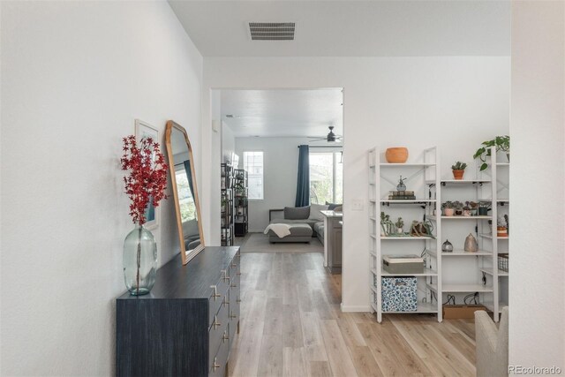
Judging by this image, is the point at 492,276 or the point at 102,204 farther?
the point at 492,276

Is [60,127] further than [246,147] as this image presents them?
No

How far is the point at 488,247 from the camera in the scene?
412 centimetres

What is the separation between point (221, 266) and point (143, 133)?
1.01 meters

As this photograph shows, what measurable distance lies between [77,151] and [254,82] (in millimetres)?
2771

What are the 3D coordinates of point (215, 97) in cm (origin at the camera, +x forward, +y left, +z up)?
(491, 86, 118)

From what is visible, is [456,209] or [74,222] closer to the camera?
[74,222]

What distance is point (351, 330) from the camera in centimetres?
351

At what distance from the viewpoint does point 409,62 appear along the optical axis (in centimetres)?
412

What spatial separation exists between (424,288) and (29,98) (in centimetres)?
399

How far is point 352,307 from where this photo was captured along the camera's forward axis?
4.07 m

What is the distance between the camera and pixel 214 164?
5.01 m

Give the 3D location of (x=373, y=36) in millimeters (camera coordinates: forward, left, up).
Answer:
(3514, -847, 1408)

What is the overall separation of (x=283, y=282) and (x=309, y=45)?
3085 mm

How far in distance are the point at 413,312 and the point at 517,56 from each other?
325 centimetres

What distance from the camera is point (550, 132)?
103cm

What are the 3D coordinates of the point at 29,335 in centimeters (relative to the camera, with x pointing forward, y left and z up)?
(127, 85, -50)

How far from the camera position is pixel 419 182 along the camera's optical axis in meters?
4.12

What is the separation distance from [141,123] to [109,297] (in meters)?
1.03

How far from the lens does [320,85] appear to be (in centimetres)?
411

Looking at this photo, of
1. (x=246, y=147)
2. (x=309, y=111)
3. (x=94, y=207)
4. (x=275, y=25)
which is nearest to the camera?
(x=94, y=207)

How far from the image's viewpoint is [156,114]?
264 cm

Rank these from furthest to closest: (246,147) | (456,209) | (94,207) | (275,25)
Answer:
1. (246,147)
2. (456,209)
3. (275,25)
4. (94,207)
